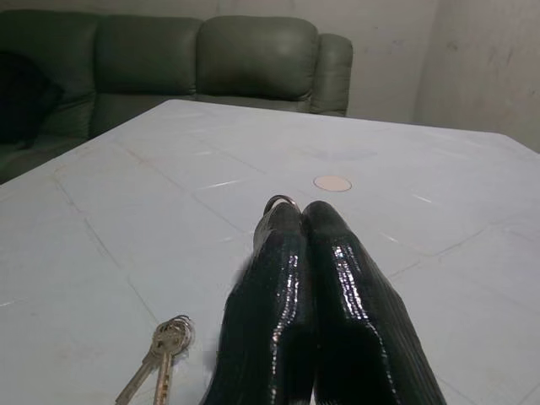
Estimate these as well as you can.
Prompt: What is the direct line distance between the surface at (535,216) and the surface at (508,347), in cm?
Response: 24.4 cm

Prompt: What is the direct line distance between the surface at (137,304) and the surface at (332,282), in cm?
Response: 20.8 cm

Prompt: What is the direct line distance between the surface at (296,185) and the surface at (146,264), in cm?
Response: 21.9 cm

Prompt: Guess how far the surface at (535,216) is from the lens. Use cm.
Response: 39.3 cm

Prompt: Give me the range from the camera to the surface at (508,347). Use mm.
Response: 219 mm

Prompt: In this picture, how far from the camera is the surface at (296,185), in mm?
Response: 434 mm

